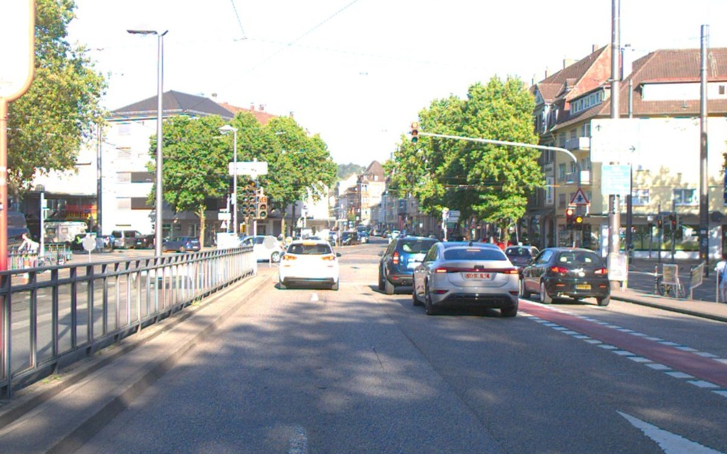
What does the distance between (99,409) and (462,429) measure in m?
2.98

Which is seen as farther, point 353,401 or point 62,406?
point 353,401

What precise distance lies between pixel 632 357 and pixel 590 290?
38.0 ft

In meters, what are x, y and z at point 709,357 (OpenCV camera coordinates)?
(4.66, 1.68, 13.33)

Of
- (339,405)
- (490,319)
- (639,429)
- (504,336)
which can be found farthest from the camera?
(490,319)

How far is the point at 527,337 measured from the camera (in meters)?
16.1

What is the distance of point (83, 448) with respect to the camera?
7.02m

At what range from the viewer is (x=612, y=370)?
39.6ft

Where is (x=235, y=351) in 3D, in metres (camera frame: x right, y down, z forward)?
(-1.73, 1.60, 13.15)

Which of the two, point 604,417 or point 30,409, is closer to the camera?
point 30,409

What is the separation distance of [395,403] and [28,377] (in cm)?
341

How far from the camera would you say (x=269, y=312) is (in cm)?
2001

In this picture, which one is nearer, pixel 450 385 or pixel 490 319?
pixel 450 385

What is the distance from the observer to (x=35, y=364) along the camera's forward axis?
8.28 meters

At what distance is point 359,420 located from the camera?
8.43m

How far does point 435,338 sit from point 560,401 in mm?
5770

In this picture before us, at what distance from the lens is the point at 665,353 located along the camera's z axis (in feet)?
46.1

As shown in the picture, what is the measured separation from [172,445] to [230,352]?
6.01 metres

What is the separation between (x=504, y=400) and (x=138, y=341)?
16.4 feet

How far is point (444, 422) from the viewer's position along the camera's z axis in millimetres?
8388

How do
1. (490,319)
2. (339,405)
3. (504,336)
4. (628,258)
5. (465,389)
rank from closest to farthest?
(339,405) < (465,389) < (504,336) < (490,319) < (628,258)

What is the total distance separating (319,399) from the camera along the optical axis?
931cm

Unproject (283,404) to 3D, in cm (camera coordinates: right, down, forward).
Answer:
(-74, 157, 906)
